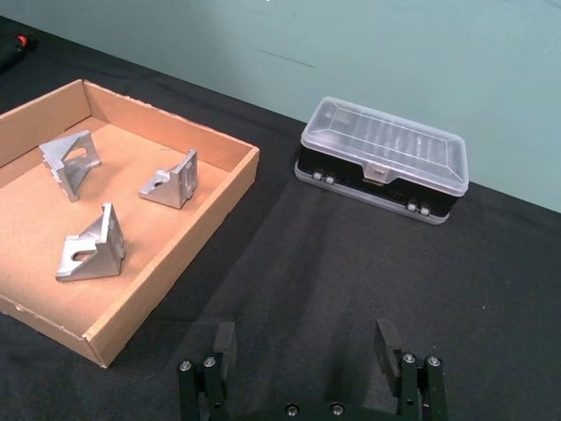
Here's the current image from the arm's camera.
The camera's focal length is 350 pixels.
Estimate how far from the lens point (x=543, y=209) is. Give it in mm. It's roughly 377 mm from the lens.
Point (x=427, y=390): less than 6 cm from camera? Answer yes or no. no
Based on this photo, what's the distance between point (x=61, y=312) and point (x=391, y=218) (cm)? Around 27.8 cm.
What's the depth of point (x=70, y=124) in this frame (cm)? 34.7 cm.
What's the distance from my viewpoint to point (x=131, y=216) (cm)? Around 28.3 cm.
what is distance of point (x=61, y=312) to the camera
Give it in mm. The depth is 221 mm.
